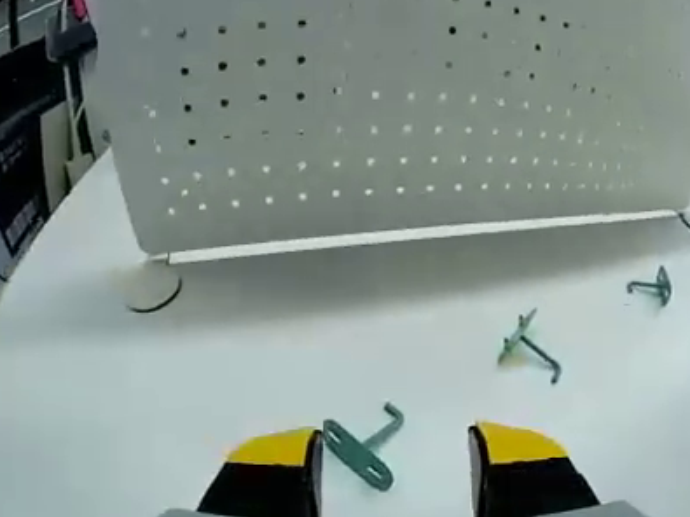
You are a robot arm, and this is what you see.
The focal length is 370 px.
(1) camera to the spot at pixel (507, 199) distance pls
Solution: 31.8cm.
(2) I'd like to know the distance between the white perforated mounting plate at (414, 56) and the spot at pixel (593, 75). Not visible? Then just say unknown.
Solution: 17.6cm.
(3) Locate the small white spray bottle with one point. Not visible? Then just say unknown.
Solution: unknown
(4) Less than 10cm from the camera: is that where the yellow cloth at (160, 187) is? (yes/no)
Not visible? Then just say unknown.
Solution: unknown
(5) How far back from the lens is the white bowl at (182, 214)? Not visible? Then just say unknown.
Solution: unknown
(6) camera to the spot at pixel (177, 414) distance pls
Solution: 18.4cm.
